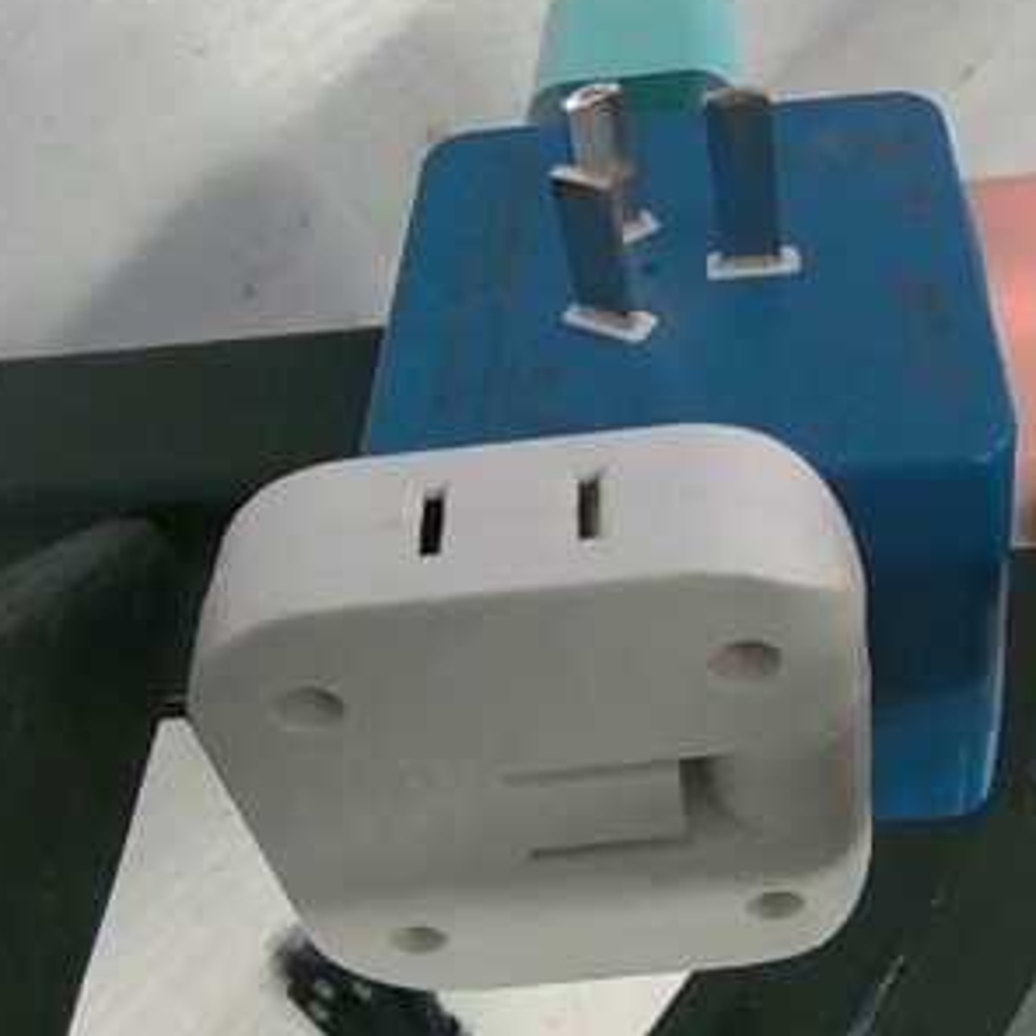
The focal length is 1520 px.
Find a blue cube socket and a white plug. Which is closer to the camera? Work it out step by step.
Blue cube socket: pixel (838, 351), depth ≈ 14.0 cm
White plug: pixel (530, 645), depth ≈ 11.7 cm
Comparison: 11.7 < 14.0
Closer to the camera: white plug
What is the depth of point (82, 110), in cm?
22.0
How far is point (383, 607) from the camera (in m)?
0.11
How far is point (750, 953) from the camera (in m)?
0.15
